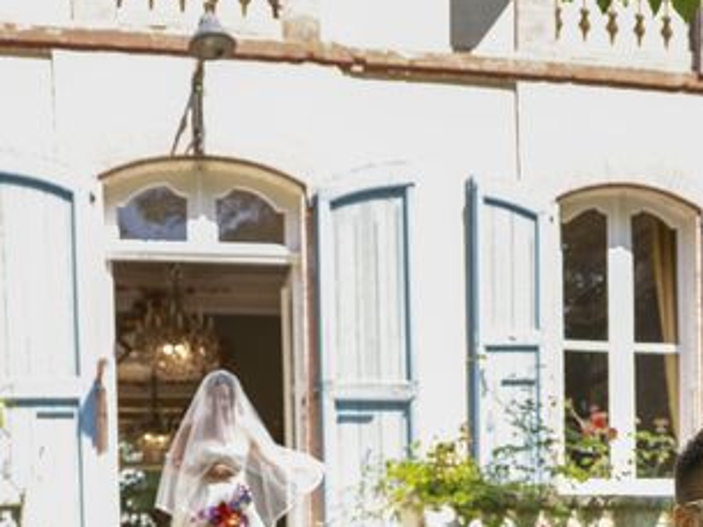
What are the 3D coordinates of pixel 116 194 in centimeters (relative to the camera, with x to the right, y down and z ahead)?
(-133, -39, 713)

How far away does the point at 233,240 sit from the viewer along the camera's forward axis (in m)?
7.31

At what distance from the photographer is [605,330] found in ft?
25.5

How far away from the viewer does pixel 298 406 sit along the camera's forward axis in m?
7.21

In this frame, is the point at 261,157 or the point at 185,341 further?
the point at 185,341

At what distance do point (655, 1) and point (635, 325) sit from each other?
15.2ft

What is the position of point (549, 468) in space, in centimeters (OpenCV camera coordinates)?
(115, 119, 706)

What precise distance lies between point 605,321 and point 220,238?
2.49 metres

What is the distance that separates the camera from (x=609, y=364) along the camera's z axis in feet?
25.2

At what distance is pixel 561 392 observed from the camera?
24.3 feet

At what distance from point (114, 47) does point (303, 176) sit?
4.15 feet

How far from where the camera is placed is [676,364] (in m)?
7.86

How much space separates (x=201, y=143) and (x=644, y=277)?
3.01 meters

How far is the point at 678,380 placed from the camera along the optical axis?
7.84 metres

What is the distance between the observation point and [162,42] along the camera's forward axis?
6977mm

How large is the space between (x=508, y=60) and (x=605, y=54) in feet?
2.18

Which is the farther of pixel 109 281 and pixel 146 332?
pixel 146 332

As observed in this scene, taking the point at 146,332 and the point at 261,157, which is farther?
the point at 146,332

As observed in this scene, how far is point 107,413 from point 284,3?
2541mm

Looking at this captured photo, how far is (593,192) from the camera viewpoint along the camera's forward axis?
300 inches

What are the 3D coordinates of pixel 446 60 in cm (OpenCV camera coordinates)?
(57, -122, 737)
